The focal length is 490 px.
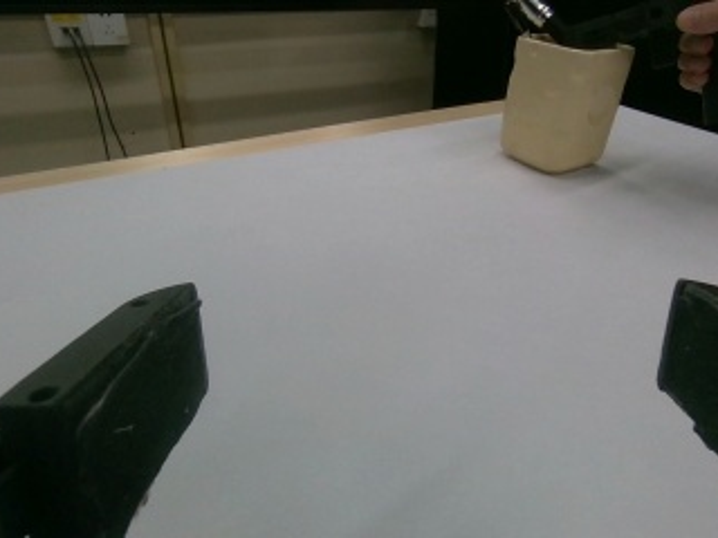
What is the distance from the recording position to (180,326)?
8.4 cm

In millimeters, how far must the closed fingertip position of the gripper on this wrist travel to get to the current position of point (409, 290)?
178

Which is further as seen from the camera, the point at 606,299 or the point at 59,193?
the point at 59,193

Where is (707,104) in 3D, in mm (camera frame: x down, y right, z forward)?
(-136, 287, 383)

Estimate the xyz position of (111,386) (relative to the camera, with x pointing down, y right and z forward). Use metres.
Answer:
(0.016, -0.033, 0.066)

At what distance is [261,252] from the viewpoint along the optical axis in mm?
321

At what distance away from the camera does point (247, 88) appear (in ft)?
5.126

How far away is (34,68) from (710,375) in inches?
59.42

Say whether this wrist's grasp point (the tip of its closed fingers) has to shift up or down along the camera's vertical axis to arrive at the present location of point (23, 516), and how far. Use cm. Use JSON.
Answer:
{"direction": "down", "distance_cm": 2.3}

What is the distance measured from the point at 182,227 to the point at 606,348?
0.279 meters

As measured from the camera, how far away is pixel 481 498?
181 millimetres

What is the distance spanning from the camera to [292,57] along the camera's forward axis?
62.59 inches

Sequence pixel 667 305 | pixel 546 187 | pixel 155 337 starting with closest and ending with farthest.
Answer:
1. pixel 155 337
2. pixel 667 305
3. pixel 546 187

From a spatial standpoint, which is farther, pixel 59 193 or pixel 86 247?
pixel 59 193

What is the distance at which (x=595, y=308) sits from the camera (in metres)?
0.281

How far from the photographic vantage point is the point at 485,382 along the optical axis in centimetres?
23.0

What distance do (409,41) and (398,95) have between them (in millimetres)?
194

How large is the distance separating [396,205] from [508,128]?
160 mm

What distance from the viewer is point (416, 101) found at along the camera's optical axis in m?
1.941

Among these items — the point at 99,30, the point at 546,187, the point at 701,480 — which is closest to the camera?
the point at 701,480

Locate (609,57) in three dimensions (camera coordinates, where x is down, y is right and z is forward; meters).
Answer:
(-0.174, 0.205, 0.387)

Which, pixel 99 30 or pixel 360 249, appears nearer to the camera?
pixel 360 249

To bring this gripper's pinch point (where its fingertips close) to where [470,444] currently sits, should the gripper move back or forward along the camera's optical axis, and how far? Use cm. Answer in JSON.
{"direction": "forward", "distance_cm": 8.8}

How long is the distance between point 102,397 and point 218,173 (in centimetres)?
38.3

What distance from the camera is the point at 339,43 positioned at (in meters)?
1.649

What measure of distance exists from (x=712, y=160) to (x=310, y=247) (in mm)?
451

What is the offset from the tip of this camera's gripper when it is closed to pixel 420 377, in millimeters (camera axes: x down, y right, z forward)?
(45, 14, 119)
